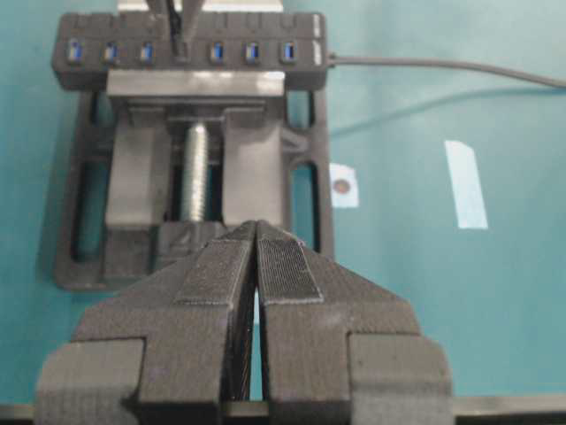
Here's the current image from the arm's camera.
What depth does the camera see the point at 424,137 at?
36.8 centimeters.
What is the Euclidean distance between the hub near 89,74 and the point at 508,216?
26.2 centimeters.
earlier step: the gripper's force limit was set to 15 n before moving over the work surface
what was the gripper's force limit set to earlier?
15 n
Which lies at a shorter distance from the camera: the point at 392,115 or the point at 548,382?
The point at 548,382.
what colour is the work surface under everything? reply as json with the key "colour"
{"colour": "teal"}
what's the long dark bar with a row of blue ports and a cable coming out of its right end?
a usb hub
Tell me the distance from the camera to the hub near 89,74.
31.7 centimeters.
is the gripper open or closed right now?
closed
